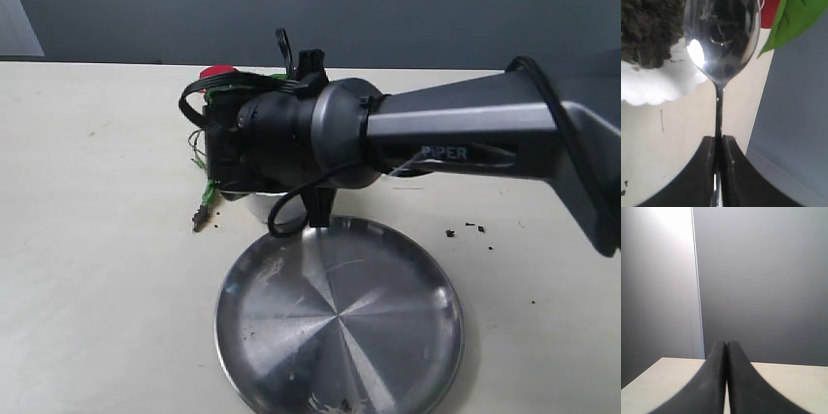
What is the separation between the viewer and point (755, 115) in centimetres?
57.3

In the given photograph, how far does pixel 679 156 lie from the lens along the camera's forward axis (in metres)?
0.358

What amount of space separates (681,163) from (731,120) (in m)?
0.146

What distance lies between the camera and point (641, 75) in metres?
0.132

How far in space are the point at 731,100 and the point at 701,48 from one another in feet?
1.035

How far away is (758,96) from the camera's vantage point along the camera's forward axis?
1.713 ft

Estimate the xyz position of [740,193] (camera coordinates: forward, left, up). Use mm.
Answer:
(67, -5, -27)

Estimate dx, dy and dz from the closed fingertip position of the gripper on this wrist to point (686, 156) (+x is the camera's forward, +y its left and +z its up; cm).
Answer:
(25.5, 6.4, -6.6)

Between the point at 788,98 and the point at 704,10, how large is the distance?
2.433 ft

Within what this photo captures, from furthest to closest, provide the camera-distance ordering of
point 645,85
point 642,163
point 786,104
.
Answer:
1. point 786,104
2. point 642,163
3. point 645,85

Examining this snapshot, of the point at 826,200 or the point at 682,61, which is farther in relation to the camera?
the point at 826,200

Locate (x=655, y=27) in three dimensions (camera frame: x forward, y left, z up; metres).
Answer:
(0.147, 0.048, 0.053)

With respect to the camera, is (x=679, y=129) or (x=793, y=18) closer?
(x=793, y=18)

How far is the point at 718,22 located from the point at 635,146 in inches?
8.53

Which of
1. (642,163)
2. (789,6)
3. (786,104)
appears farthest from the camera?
(786,104)

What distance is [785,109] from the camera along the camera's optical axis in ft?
2.673

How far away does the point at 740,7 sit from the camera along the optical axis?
94 millimetres

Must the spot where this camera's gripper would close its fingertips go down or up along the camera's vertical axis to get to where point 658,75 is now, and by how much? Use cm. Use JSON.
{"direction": "up", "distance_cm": 4.5}

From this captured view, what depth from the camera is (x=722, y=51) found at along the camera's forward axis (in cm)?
10.1

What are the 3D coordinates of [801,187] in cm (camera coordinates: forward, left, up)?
(90.9, -31.7, -34.5)

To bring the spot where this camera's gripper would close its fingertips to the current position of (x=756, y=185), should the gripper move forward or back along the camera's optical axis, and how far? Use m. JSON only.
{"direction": "back", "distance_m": 0.049}

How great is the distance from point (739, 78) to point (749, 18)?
0.303 metres

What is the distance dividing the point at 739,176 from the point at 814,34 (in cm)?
69.7

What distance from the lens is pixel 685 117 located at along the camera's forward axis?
31.7 centimetres

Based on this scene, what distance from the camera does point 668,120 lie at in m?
0.288

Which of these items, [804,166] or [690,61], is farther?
[804,166]

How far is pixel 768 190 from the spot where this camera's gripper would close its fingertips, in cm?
5.5
